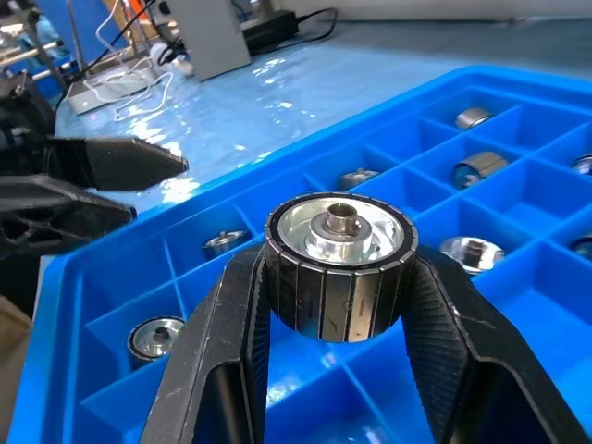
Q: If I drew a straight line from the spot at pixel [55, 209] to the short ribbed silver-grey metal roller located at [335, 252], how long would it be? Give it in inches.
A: 3.6 inches
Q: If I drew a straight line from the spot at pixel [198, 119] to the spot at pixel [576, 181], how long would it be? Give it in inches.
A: 20.0 inches
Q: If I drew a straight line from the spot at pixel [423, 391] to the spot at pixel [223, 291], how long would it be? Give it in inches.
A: 1.8 inches
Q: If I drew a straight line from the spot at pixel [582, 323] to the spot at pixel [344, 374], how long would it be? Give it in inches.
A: 4.4 inches
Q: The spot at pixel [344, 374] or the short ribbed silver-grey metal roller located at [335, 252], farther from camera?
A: the spot at pixel [344, 374]
